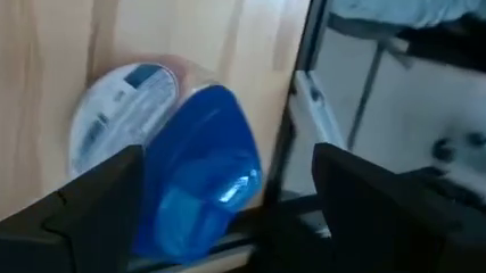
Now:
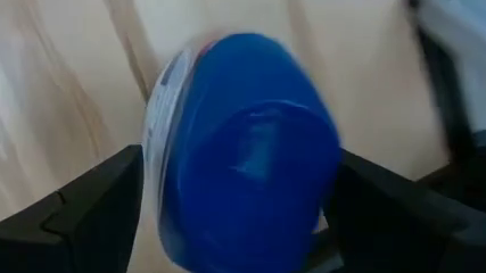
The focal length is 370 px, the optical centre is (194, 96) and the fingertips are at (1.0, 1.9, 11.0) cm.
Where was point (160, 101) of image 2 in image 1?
[126, 97]
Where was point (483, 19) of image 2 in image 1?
[323, 124]
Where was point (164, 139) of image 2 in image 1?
[138, 140]
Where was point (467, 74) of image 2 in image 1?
[297, 150]
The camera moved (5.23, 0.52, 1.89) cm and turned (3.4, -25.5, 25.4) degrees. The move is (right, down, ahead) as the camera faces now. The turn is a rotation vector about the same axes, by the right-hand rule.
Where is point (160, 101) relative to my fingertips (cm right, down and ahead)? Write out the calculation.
In image 1: (126, 97)
Lens distortion: small
Without the rotation = (126, 97) rotated by (-3.4, 25.5, -25.4) degrees = (301, 112)
Parallax in x = 301 − 160 = 141 px
Pixels from centre = 301 − 194 = 107 px
Depth = (focal length × move right − pixels from centre × move ahead) ÷ parallax = (370 × 5.23 − 107 × 1.89) ÷ 141 = (1935.1 − 202.23) ÷ 141 = 1732.87 ÷ 141 = 12.3 cm
Right of the camera = (x − centre x) × depth ÷ focal length = (160 − 194) × 12.3 ÷ 370 = -1.1 cm
Down from the camera = (y − centre y) × depth ÷ focal length = (101 − 96) × 12.3 ÷ 370 = 0.2 cm
From the fingertips = (right, down, depth) − fingertips = (-1.1, 0.2, 12.3) − (1.0, 1.9, 11.0) = (-2.1, -1.7, 1.3) cm
Would closing now pinch that exact spot? no
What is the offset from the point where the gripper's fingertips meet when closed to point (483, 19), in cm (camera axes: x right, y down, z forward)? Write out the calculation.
In image 1: (323, 124)
Lens distortion: small
Without the rotation = (323, 124) rotated by (-3.4, 25.5, -25.4) degrees = (560, 37)
Parallax in x = 560 − 483 = 77 px
Pixels from centre = 560 − 194 = 366 px
Depth = (focal length × move right − pixels from centre × move ahead) ÷ parallax = (370 × 5.23 − 366 × 1.89) ÷ 77 = (1935.1 − 691.74) ÷ 77 = 1243.36 ÷ 77 = 16.1 cm
Right of the camera = (x − centre x) × depth ÷ focal length = (483 − 194) × 16.1 ÷ 370 = 12.6 cm
Down from the camera = (y − centre y) × depth ÷ focal length = (19 − 96) × 16.1 ÷ 370 = -3.4 cm
From the fingertips = (right, down, depth) − fingertips = (12.6, -3.4, 16.1) − (1.0, 1.9, 11.0) = (11.6, -5.3, 5.1) cm
Would closing now pinch that exact spot? no
